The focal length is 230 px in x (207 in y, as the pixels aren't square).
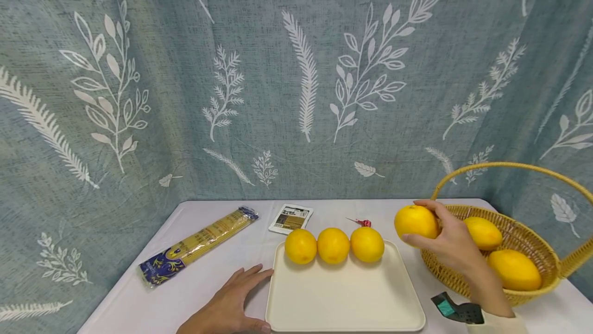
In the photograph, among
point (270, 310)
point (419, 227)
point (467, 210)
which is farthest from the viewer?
point (467, 210)

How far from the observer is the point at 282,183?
27.87 inches

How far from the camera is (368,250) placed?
507 millimetres

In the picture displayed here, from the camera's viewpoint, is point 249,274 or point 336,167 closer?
point 249,274

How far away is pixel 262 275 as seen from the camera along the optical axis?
0.490 metres

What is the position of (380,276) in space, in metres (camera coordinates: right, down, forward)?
(0.164, 0.272, 0.509)

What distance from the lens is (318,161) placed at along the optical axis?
658 millimetres

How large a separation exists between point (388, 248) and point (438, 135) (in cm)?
35.5

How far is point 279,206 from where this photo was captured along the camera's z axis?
2.366 ft

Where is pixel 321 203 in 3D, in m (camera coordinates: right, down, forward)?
(0.048, 0.135, 0.745)

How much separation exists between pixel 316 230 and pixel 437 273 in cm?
29.4

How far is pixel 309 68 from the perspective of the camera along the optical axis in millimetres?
508

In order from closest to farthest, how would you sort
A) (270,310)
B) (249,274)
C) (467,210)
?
(270,310), (249,274), (467,210)

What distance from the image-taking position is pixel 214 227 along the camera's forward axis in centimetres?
61.3

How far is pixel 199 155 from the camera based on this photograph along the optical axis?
664mm

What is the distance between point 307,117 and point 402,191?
0.410 metres

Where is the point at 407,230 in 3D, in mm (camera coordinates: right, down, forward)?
(183, 128, 416)

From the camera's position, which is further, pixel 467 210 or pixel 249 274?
pixel 467 210

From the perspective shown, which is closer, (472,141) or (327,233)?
(327,233)

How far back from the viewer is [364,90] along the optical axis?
1.777 feet

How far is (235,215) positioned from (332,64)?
50.5 cm

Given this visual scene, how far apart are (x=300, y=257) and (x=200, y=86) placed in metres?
0.496

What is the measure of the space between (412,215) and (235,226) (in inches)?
17.63
